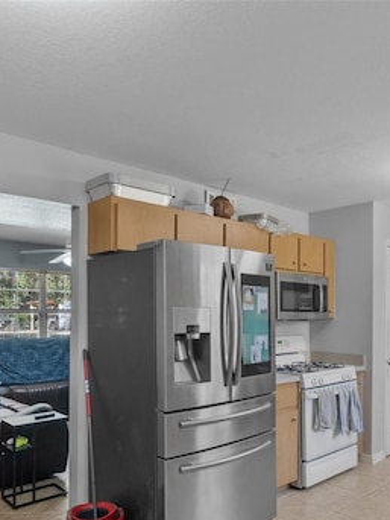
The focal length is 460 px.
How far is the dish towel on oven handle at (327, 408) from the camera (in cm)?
378.7
